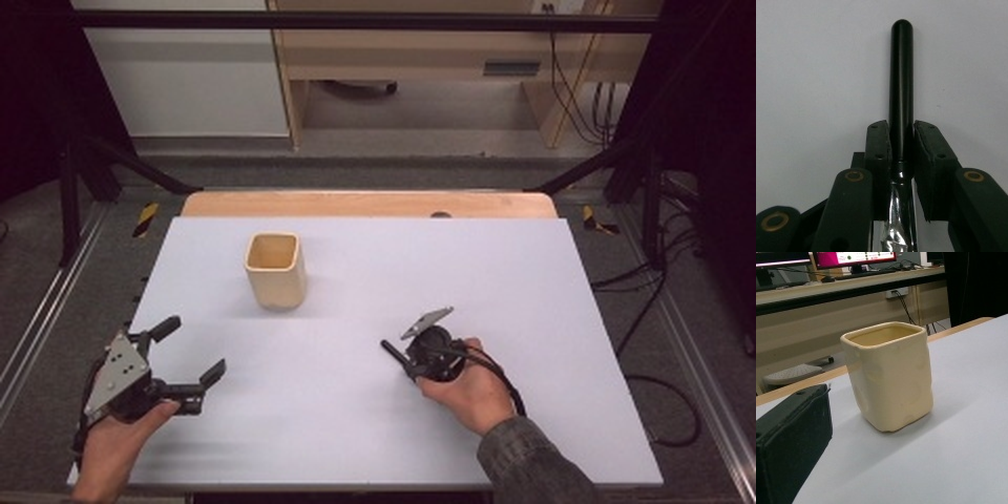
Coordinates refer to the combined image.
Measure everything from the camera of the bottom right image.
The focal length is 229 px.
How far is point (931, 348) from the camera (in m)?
0.515
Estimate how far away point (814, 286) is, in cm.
126.5
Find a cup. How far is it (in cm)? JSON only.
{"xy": [887, 375], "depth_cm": 23.3}
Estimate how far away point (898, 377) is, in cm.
24.1
